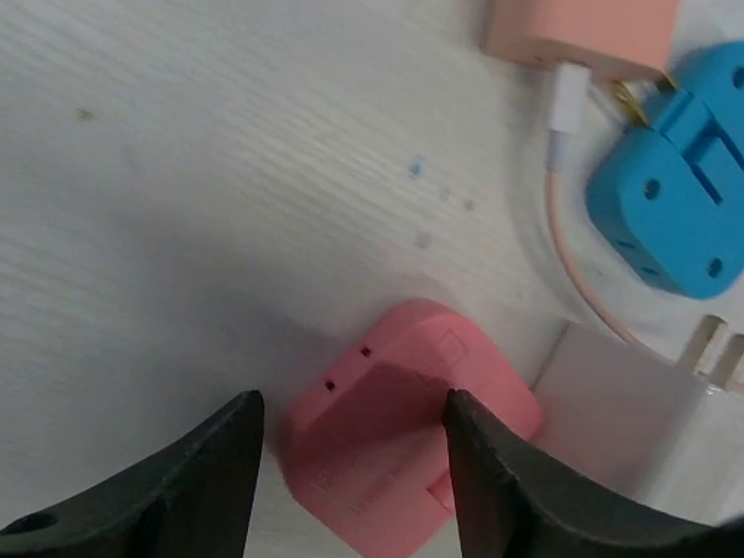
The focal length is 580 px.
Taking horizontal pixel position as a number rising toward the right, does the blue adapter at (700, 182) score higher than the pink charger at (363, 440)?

yes

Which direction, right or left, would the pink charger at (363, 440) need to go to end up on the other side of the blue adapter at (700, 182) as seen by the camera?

right

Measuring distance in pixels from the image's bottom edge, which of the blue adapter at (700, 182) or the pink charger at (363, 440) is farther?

the blue adapter

